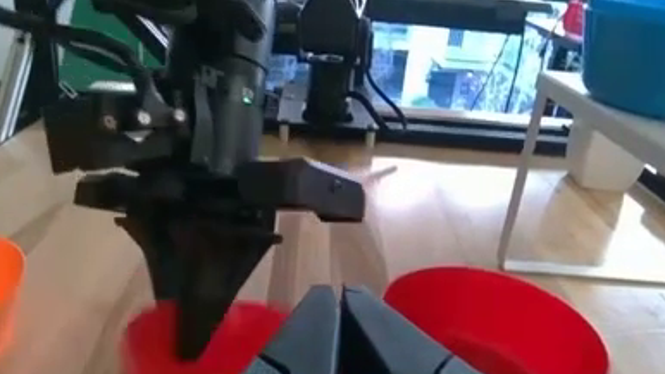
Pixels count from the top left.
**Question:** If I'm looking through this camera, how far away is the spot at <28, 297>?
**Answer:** 349 mm.

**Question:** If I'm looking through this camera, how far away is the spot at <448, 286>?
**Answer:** 348 mm.

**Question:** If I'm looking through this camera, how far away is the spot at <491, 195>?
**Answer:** 589 mm.

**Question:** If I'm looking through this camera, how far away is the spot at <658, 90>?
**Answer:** 300 mm.

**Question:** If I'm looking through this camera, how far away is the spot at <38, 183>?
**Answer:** 502 mm.

